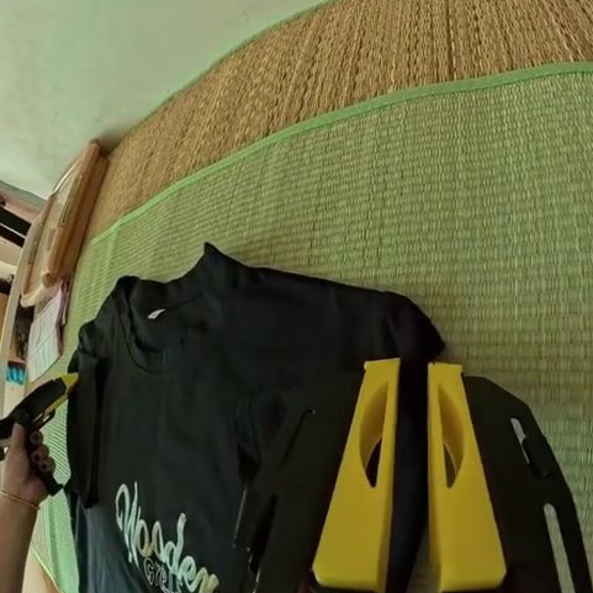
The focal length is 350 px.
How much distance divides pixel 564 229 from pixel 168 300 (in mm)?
437

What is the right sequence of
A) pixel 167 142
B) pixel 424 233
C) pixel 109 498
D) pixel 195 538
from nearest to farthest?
pixel 424 233, pixel 195 538, pixel 109 498, pixel 167 142

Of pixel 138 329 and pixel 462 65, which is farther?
pixel 138 329

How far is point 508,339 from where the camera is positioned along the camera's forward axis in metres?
0.19

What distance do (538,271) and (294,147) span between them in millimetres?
304

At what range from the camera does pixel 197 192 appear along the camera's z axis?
50.6 cm

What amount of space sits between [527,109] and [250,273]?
292 millimetres

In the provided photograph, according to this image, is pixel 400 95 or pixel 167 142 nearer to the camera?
pixel 400 95

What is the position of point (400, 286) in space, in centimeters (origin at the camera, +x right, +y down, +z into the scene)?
(7.7, -0.9, 25.7)

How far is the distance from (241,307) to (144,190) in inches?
17.97

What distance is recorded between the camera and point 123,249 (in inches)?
25.10

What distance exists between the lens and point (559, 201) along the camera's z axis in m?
0.20

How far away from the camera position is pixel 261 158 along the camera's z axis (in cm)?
43.1

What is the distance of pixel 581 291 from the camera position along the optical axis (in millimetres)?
168

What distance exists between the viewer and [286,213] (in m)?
0.37

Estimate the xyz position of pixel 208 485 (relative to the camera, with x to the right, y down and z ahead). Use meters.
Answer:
(-0.100, 0.182, 0.323)

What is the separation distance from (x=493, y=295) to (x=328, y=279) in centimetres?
14.1

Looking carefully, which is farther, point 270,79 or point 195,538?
point 270,79

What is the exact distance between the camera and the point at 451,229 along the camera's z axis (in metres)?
0.24

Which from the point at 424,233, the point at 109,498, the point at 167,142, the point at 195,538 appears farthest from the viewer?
the point at 167,142

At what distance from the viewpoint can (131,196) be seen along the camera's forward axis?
0.71 metres

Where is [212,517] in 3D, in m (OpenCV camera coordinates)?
(-0.099, 0.211, 0.308)

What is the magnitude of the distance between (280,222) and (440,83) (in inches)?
8.42
